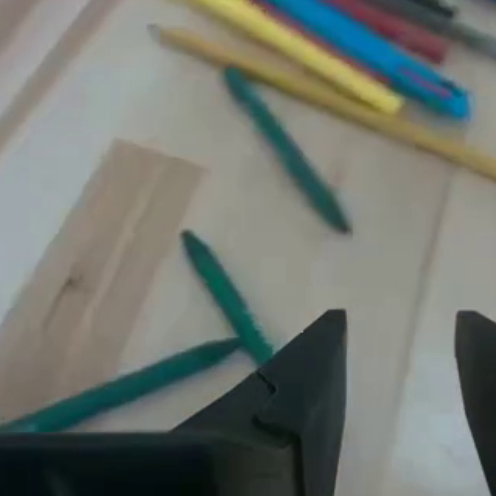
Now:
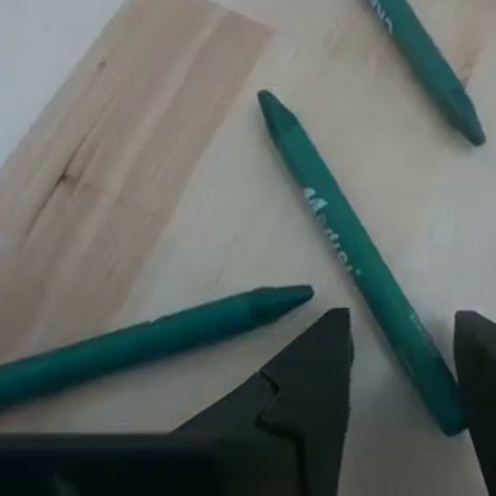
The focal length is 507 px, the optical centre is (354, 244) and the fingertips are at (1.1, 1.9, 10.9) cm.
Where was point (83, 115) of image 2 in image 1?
[79, 240]
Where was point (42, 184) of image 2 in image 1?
[56, 287]
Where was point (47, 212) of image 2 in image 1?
[61, 304]
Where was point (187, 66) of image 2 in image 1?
[147, 199]
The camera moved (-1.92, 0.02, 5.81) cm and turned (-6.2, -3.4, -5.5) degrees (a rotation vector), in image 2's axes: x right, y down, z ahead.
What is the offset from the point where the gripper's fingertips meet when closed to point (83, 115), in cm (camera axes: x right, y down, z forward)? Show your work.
In image 1: (79, 240)
Lens distortion: small
Corrected for the turn = (79, 240) rotated by (6.2, 3.4, 5.5) degrees = (119, 161)
Shift in y = 161 - 115 = 46 px
Pixels from centre = 161 - 244 = -83 px
Depth = (focal length × move down - pixels from centre × move ahead) / shift = (507 × 0.02 - (-83) × 5.81) / 46 = (10.14 - (-482.23)) / 46 = 492.37 / 46 = 10.7 cm
Right of the camera = (x - centre x) × depth / focal length = (83 - 354) × 10.7 / 507 = -5.7 cm
Down from the camera = (y - centre y) × depth / focal length = (115 - 244) × 10.7 / 507 = -2.7 cm
Offset = (right, down, depth) - fingertips = (-5.7, -2.7, 10.7) - (1.1, 1.9, 10.9) = (-6.8, -4.6, -0.2) cm
Between the fingers? no
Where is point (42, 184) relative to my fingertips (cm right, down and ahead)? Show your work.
In image 1: (56, 287)
Lens distortion: small
Corrected for the turn = (56, 287) rotated by (6.2, 3.4, 5.5) degrees = (95, 205)
Shift in x = 95 - 42 = 53 px
Pixels from centre = 95 - 354 = -259 px
Depth = (focal length × move right - pixels from centre × move ahead) / shift = (507 × (-1.92) - (-259) × 5.81) / 53 = (-973.44 - (-1504.79)) / 53 = 531.35 / 53 = 10.0 cm
Right of the camera = (x - centre x) × depth / focal length = (42 - 354) × 10.0 / 507 = -6.2 cm
Down from the camera = (y - centre y) × depth / focal length = (184 - 244) × 10.0 / 507 = -1.2 cm
Offset = (right, down, depth) - fingertips = (-6.2, -1.2, 10.0) - (1.1, 1.9, 10.9) = (-7.3, -3.1, -0.9) cm
Between the fingers? no
